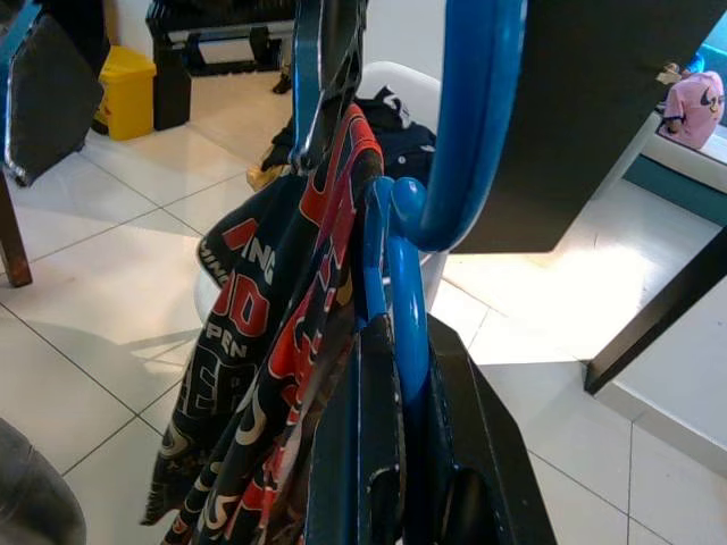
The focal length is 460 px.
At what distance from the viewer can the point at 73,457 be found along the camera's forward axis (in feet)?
2.921

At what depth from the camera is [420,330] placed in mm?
80

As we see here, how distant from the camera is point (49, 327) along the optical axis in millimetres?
1080

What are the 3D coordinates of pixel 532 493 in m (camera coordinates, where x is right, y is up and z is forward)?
(0.024, -0.033, 0.064)

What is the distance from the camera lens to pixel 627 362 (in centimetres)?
116.4

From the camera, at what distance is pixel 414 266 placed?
0.268 feet

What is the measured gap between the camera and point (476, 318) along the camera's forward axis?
131.9 cm

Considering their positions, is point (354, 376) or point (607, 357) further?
point (607, 357)

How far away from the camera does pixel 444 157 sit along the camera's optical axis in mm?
64

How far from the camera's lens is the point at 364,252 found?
133mm

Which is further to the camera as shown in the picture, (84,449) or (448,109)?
(84,449)

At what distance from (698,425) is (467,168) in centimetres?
144.1

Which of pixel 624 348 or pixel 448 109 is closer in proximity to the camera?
pixel 448 109

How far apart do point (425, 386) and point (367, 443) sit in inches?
0.67

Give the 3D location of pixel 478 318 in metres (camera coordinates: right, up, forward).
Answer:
(0.331, -0.165, 1.321)

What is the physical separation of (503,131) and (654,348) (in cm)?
129.5
